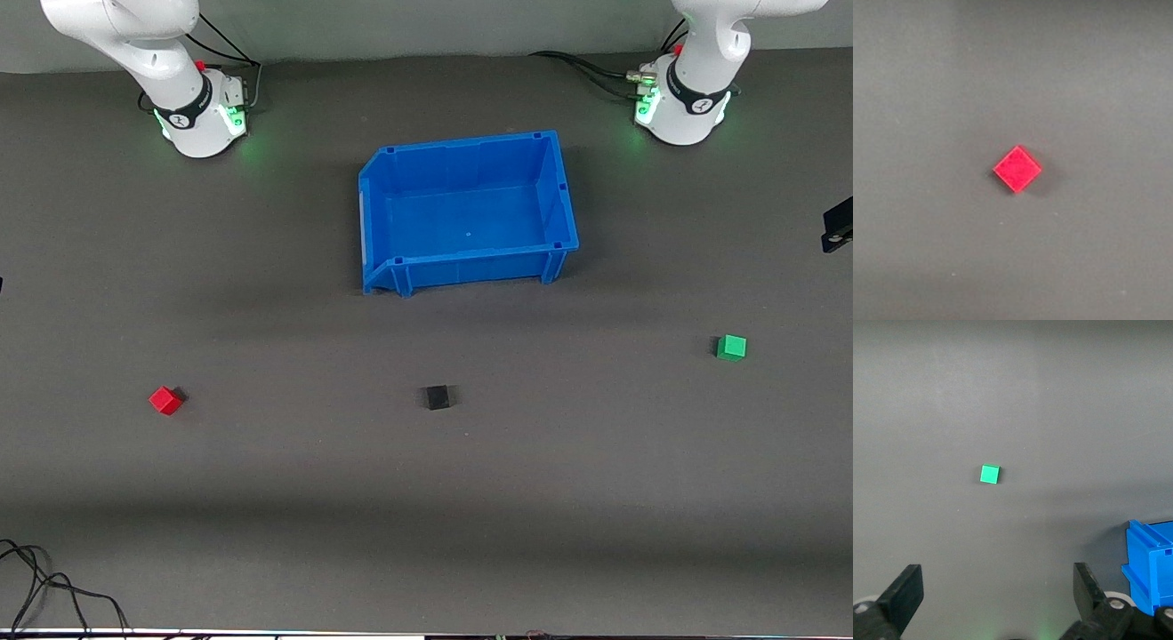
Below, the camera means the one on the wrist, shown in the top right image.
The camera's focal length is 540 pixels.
How about the red cube at <1017, 170>, does it exceed 1.8 cm across? Write 1 for yes and 0 for no. 1
